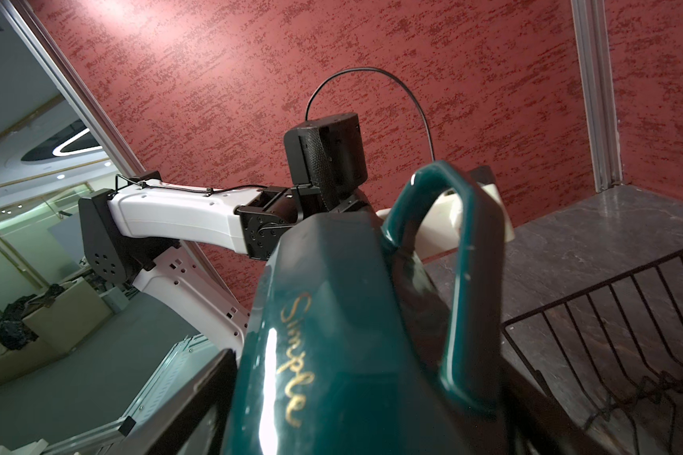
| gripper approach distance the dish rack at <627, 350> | 0.16 m |
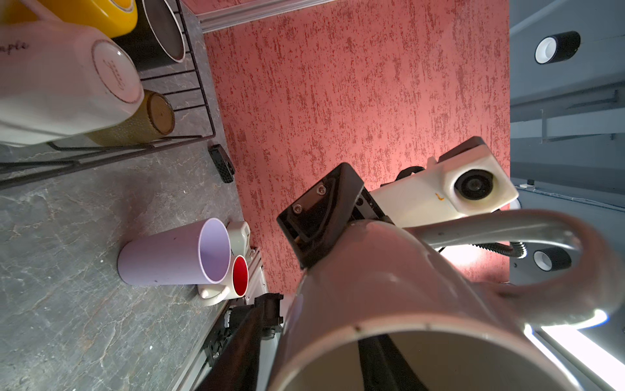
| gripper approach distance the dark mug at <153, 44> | 0.26 m |
